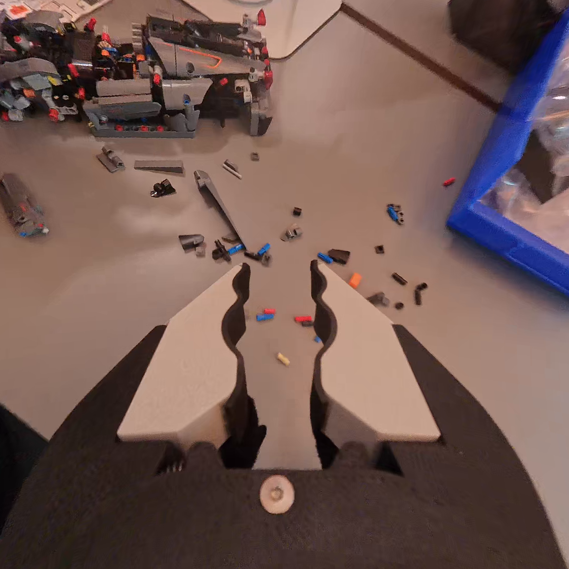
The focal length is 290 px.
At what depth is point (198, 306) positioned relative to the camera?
0.10 meters

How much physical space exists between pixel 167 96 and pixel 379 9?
1.150ft

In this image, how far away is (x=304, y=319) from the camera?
0.894ft

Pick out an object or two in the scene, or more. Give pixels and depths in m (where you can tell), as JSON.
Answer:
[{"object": "long tapered grey panel", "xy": [217, 205], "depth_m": 0.299}, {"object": "separate stubby grey sub-assembly", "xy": [21, 205], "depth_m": 0.255}, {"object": "partly built car model", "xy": [129, 74]}, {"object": "flat grey wedge", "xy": [159, 166], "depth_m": 0.296}]

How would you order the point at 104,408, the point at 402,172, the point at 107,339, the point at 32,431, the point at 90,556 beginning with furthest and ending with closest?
the point at 402,172
the point at 32,431
the point at 107,339
the point at 104,408
the point at 90,556

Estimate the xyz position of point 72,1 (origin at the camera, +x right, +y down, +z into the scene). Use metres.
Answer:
(-0.247, -0.328, 0.345)

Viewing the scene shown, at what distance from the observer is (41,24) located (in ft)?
0.90

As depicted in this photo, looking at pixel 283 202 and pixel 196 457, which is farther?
pixel 283 202

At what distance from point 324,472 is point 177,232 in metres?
0.27

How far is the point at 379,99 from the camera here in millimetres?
373

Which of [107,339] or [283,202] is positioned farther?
[283,202]

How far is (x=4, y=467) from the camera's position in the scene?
247 millimetres

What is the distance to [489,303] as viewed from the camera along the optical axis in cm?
31.0

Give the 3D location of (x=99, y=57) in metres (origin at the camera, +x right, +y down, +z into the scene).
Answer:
(-0.181, -0.221, 0.289)

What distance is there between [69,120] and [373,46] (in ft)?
1.26

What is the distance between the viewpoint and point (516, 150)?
9.43 inches

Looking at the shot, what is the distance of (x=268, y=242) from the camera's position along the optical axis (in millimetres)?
296

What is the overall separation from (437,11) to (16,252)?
616 mm
